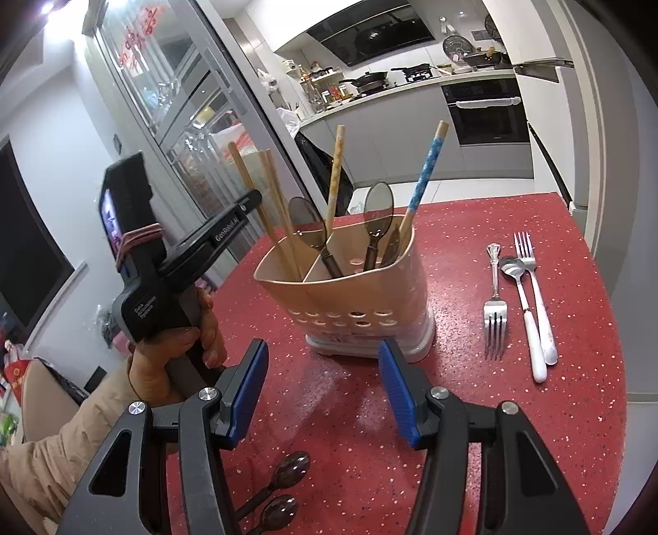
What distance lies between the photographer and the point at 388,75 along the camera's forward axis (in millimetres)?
1493

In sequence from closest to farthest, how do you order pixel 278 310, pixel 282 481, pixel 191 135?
pixel 282 481, pixel 278 310, pixel 191 135

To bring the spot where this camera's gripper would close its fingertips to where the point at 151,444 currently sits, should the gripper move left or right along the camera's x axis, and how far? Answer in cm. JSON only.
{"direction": "left", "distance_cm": 5.6}

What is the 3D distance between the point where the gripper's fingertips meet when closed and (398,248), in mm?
105

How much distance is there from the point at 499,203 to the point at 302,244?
372 mm

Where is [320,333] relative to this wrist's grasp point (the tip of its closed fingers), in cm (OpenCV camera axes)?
(-0.2, 2.2, 14.7)

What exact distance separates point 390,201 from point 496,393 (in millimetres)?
202

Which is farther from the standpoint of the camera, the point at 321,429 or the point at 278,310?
the point at 278,310

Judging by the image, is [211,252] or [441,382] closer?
[211,252]

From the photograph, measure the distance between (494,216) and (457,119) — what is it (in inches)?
57.93

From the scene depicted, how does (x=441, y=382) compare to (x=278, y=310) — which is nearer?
(x=441, y=382)

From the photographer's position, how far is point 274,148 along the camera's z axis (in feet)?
1.768

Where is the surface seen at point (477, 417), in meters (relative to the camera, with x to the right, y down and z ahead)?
(0.054, 0.047, 0.066)

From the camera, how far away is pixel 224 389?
0.081 metres

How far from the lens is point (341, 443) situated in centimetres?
21.1

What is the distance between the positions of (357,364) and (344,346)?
0.088 feet

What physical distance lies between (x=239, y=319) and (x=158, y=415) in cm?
40.0

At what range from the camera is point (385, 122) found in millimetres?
1599

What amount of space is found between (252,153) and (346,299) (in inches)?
28.17

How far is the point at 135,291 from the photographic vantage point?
0.385 ft

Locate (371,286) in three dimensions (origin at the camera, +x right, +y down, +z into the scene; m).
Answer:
(0.037, 0.004, 0.188)

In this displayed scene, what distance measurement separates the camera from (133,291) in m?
0.116

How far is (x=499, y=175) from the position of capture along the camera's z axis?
1.355m

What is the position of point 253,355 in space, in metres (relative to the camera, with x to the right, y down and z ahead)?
(-0.029, 0.032, 0.103)

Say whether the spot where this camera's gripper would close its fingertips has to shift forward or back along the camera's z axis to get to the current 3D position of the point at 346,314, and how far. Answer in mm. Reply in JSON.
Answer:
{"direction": "forward", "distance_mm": 95}

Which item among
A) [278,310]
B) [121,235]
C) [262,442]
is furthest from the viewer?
[278,310]

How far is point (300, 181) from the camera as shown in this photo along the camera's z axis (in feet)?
1.970
